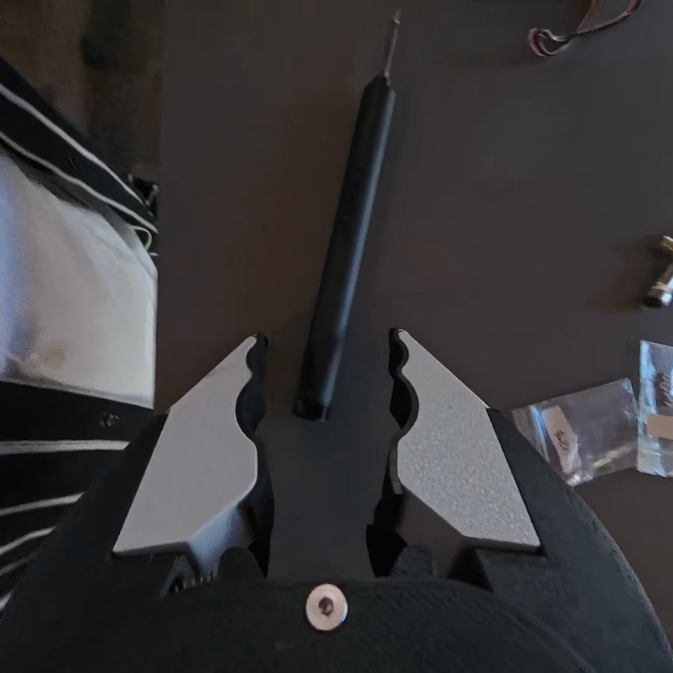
Tell me the distance from the viewpoint to the tabletop at column 501, row 153. In cm, please. Round it. Reply in plain English. -> Along the camera's viewing axis, the tabletop at column 501, row 153 is 18 centimeters out.
Tell me the distance from the viewpoint to the black screwdriver at column 343, row 238. In cm, please. Round it. Reply in plain English. -> Along the camera's viewing axis, the black screwdriver at column 343, row 238 is 16 centimeters out.
Tell me the distance from the viewpoint to the point at column 189, row 545. In cm, please. Round it. Reply in plain English. -> Along the camera's viewing axis, the point at column 189, row 545 is 6 centimeters out.
Tell me the distance from the viewpoint to the point at column 561, row 95. In cm, please. Round it. Reply in plain English. -> Along the camera's viewing axis, the point at column 561, row 95 is 19 centimeters out.
Tell me the distance from the viewpoint to the point at column 281, row 568. In cm, please. Round it. Reply in plain English. -> Along the camera's viewing axis, the point at column 281, row 568 is 15 centimeters out.
